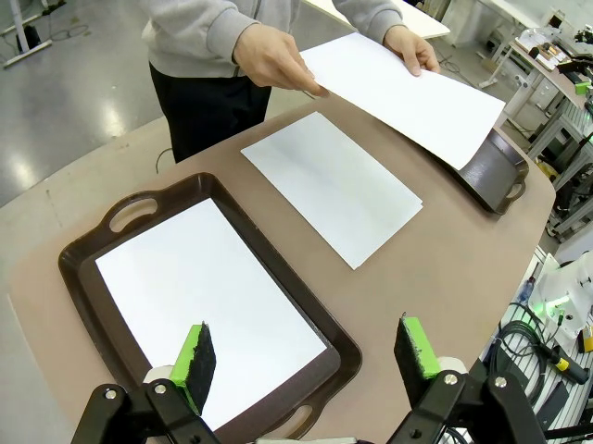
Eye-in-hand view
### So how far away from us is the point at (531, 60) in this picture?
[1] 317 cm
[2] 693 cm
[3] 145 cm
3

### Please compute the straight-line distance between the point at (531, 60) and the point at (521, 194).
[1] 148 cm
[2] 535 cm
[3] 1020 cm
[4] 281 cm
1

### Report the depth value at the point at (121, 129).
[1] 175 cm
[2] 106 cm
1

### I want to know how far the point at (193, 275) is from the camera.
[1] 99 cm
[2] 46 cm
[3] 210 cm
2

